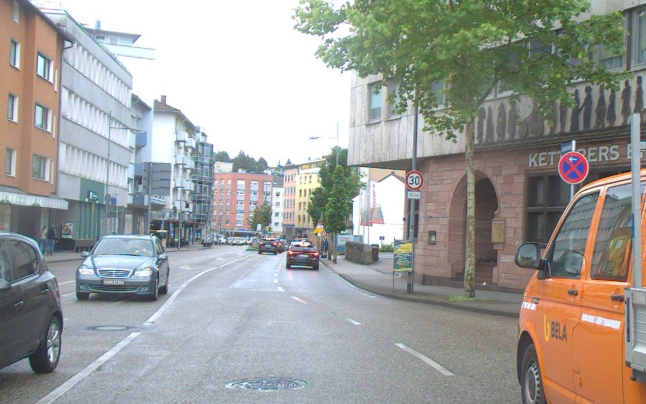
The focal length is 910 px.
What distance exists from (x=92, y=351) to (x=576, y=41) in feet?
47.1

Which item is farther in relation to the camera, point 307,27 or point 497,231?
point 497,231

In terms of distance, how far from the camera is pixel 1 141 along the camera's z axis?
47.7 meters

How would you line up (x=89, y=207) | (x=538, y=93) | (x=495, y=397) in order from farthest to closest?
1. (x=89, y=207)
2. (x=538, y=93)
3. (x=495, y=397)

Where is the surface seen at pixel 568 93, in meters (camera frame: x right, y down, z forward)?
(6.60, -2.80, 24.07)

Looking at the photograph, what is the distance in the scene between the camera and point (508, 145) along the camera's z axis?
28226mm

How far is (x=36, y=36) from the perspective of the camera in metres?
51.7

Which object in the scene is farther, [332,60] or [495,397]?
[332,60]

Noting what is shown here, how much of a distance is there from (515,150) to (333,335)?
16.4m

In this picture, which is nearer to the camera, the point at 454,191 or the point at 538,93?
the point at 538,93

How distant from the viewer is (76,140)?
206 ft

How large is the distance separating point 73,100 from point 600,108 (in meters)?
45.1

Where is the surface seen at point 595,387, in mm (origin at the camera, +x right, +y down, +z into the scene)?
(1763, 1146, 5737)

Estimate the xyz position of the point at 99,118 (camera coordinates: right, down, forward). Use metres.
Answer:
(-16.74, -5.95, 69.96)

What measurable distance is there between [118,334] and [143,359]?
9.60 feet

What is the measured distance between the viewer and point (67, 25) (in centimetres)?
5957

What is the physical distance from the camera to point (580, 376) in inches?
238

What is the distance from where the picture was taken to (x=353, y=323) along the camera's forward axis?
50.8ft

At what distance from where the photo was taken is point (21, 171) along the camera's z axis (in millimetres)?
51227

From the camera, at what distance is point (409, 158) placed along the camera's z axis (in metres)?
34.4

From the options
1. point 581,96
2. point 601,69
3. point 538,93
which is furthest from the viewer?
point 581,96

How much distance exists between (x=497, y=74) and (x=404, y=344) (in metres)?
12.0

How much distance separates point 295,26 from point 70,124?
40.1 m
